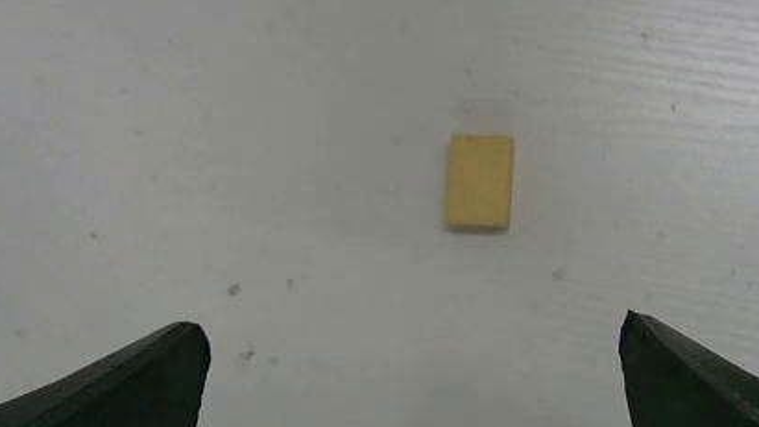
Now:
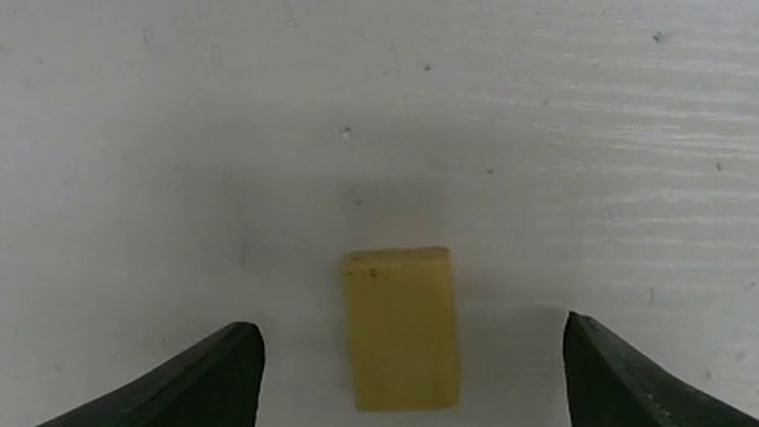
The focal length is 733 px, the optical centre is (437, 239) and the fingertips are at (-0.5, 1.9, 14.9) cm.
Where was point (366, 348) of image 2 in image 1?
[459, 182]
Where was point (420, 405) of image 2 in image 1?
[485, 224]
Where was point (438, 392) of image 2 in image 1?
[497, 214]
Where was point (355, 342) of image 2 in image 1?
[451, 179]
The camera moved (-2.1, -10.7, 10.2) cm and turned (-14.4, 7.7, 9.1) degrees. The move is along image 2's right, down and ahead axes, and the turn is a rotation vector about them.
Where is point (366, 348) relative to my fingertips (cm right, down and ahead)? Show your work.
Match in image 1: (459, 182)
Lens distortion: small
With the camera's turn undone = (459, 182) rotated by (14.4, -7.7, -9.1) degrees = (333, -6)
Disparity in y = -6 - 348 = -354 px
Pixels from centre = -6 - 239 = -245 px
Depth = (focal length · move down - pixels from centre · move ahead) / disparity = (733 · (-10.7) - (-245) · 10.2) / (-354) = (-7843.1 - (-2499)) / (-354) = -5344.1 / (-354) = 15.1 cm
Right of the camera = (x - centre x) · depth / focal length = (366 - 437) · 15.1 / 733 = -1.5 cm
Down from the camera = (y - centre y) · depth / focal length = (348 - 239) · 15.1 / 733 = 2.2 cm
From the fingertips = (right, down, depth) - fingertips = (-1.5, 2.2, 15.1) - (-0.5, 1.9, 14.9) = (-1.0, 0.3, 0.2) cm
Between the fingers? yes
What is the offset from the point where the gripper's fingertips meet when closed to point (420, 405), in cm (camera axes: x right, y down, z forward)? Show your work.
Match in image 1: (485, 224)
Lens distortion: small
With the camera's turn undone = (485, 224) rotated by (14.4, -7.7, -9.1) degrees = (368, 35)
Disparity in y = 35 - 405 = -370 px
Pixels from centre = 35 - 239 = -204 px
Depth = (focal length · move down - pixels from centre · move ahead) / disparity = (733 · (-10.7) - (-204) · 10.2) / (-370) = (-7843.1 - (-2080.8)) / (-370) = -5762.3 / (-370) = 15.6 cm
Right of the camera = (x - centre x) · depth / focal length = (420 - 437) · 15.6 / 733 = -0.4 cm
Down from the camera = (y - centre y) · depth / focal length = (405 - 239) · 15.6 / 733 = 3.5 cm
From the fingertips = (right, down, depth) - fingertips = (-0.4, 3.5, 15.6) - (-0.5, 1.9, 14.9) = (0.1, 1.6, 0.7) cm
Between the fingers? maybe
